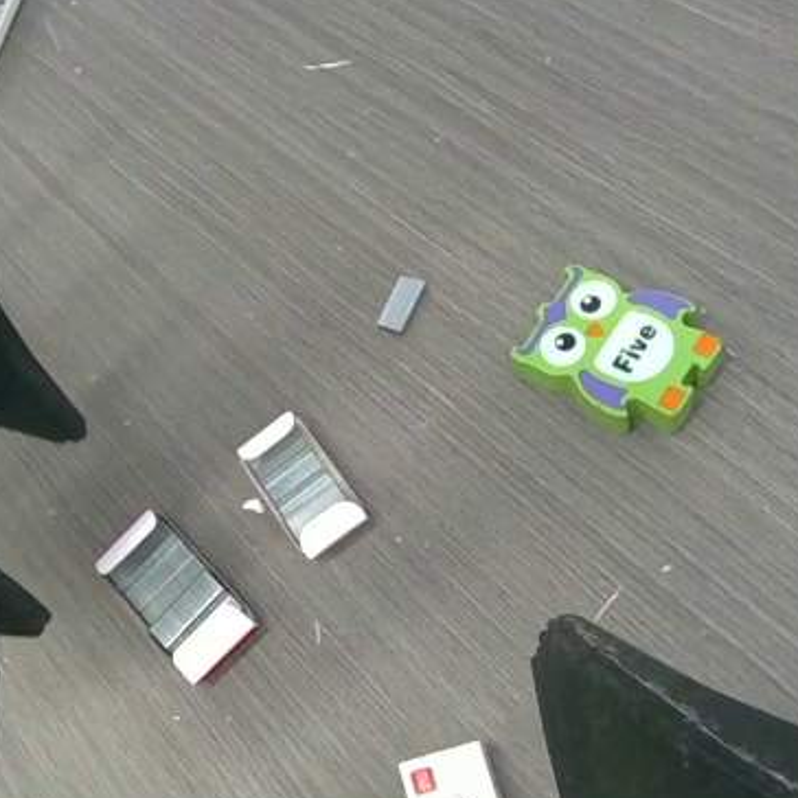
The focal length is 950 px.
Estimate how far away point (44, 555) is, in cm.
44.8
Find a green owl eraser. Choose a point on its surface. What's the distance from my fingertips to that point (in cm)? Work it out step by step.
Where the fingertips would meet: pixel (253, 604), depth ~ 14.9 cm
Green owl eraser: pixel (617, 351), depth ~ 37.0 cm
Forward = object depth - fingertip depth = 37.0 - 14.9 = 22.1 cm
Right of the fingertips ~ 13.8 cm
Down from the fingertips ~ -7.2 cm
Distance = sqrt(forward**2 + right**2 + down**2) = sqrt(22.1**2 + 13.8**2 + (-7.2)**2) = 27.0 cm
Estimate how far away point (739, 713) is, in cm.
9.5
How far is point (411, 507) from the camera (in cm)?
39.4
